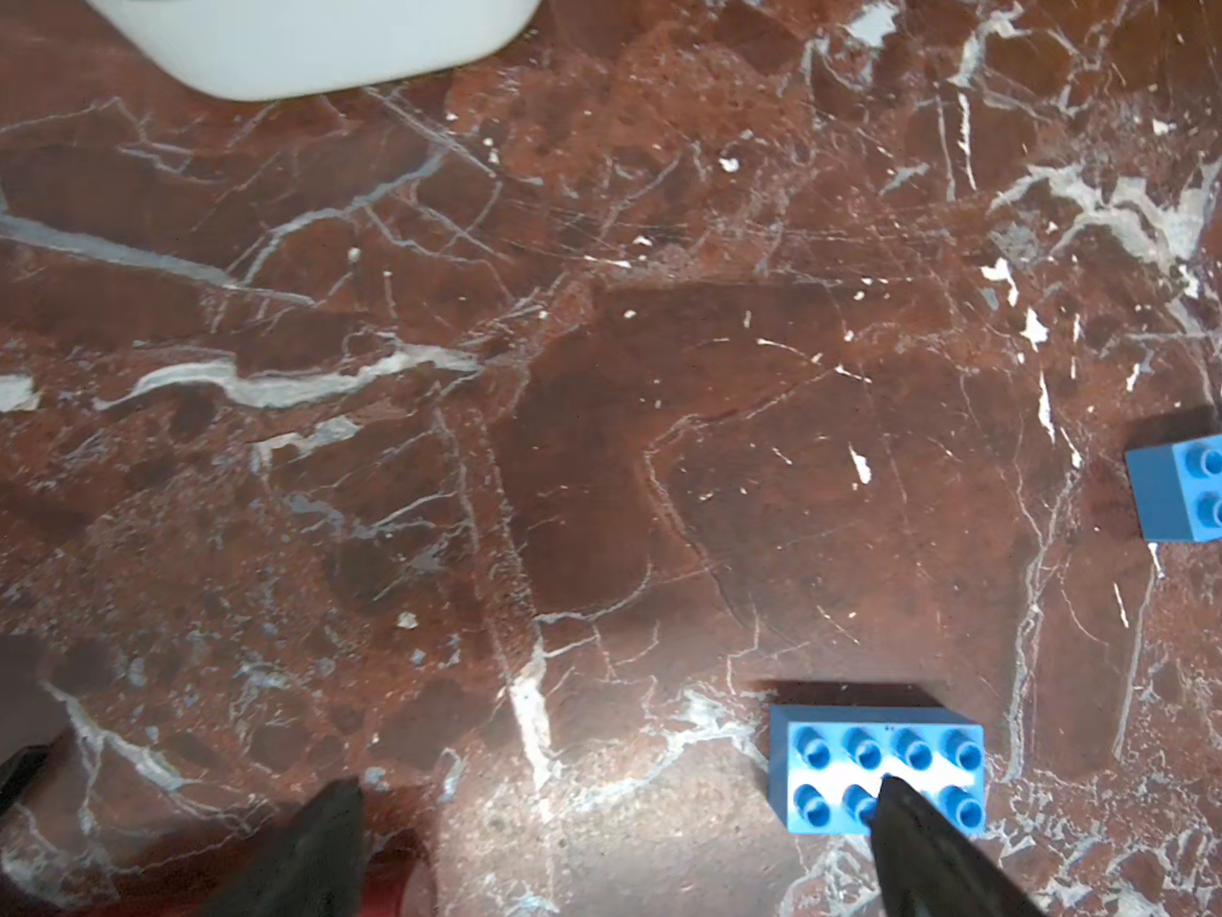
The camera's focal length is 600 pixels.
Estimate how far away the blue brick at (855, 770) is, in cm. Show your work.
True size ~ 6.5 cm
Endpoints: (770, 769), (984, 772)
Size in the image = sqrt((984 - 770)**2 + (772 - 769)**2) = 214 px
Distance = focal length * true size / size in the image = 600 * 6.5 / 214 = 18.2 cm
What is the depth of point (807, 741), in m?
0.185
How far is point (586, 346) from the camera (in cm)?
21.3
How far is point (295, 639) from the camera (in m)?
0.200
